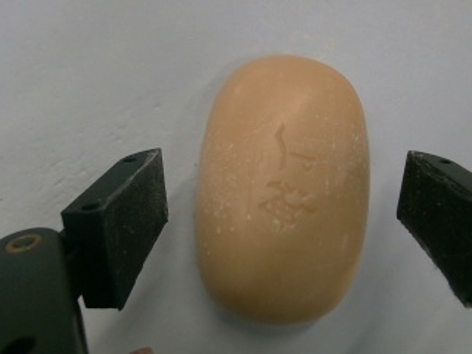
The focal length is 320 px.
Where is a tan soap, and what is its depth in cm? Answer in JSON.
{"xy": [282, 188], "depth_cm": 8.4}
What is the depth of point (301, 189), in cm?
8.4
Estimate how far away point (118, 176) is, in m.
0.08
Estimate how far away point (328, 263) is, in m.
0.08
